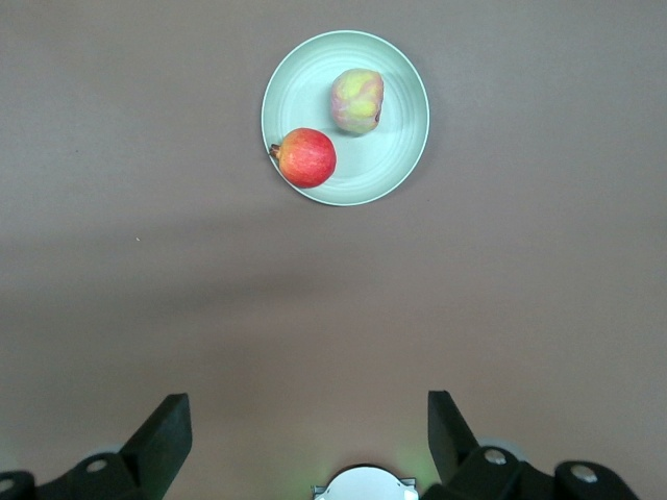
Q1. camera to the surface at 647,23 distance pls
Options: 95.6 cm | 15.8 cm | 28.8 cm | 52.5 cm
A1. 52.5 cm

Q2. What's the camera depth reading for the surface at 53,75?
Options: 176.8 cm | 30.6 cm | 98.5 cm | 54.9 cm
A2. 54.9 cm

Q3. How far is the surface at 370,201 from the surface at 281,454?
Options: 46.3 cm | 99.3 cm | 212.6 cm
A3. 46.3 cm

